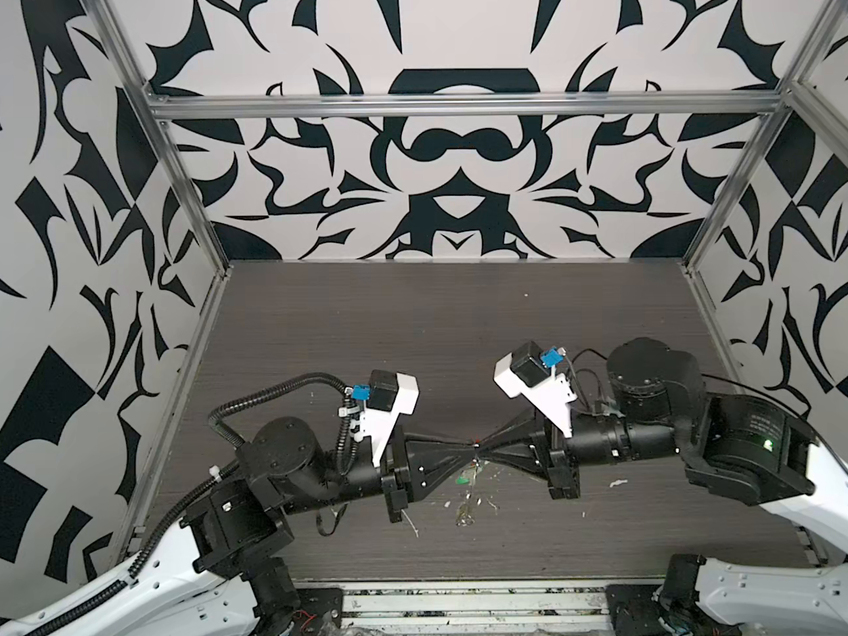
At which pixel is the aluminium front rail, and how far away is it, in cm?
(484, 613), 76.8 cm
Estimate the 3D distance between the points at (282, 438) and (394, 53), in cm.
72.8
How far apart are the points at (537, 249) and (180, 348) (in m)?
0.88
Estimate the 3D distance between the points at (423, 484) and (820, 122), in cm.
88.6
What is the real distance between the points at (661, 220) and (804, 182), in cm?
31.0
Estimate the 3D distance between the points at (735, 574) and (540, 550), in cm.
29.0
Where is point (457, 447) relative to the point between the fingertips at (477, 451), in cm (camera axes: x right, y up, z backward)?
-2.2, 0.6, 0.7
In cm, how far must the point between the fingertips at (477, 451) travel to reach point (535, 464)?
6.3
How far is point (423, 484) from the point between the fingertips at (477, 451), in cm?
6.7
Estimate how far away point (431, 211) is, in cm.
117.0
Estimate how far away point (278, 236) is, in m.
1.22
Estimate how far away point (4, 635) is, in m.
0.43
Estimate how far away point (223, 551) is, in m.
0.46
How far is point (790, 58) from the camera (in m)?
0.91
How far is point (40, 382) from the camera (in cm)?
69.1
